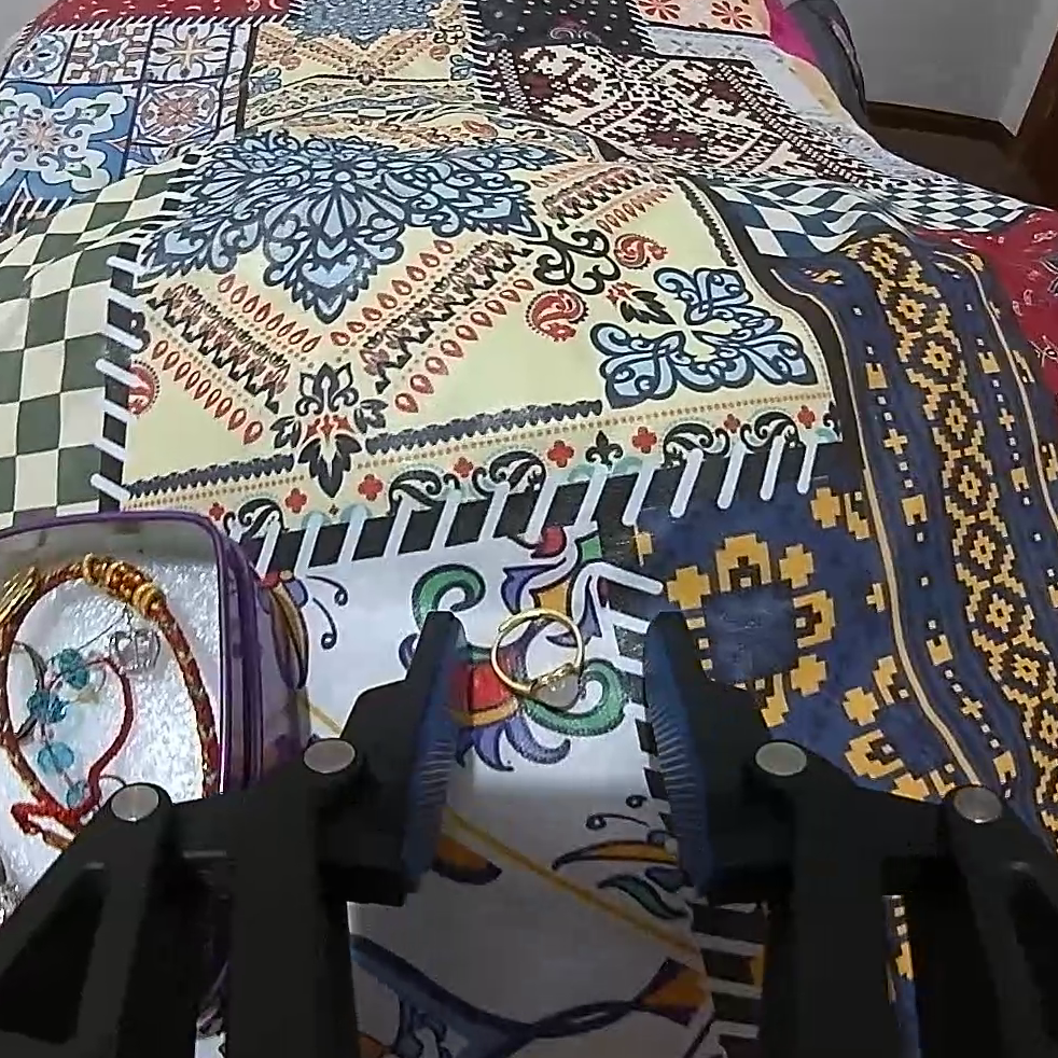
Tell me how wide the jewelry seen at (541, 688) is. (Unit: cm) It measures about 1.8 centimetres.
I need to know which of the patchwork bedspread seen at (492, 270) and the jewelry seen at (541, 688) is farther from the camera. That would be the patchwork bedspread.
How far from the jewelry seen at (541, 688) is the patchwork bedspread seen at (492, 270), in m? My estimate is 0.098 metres.
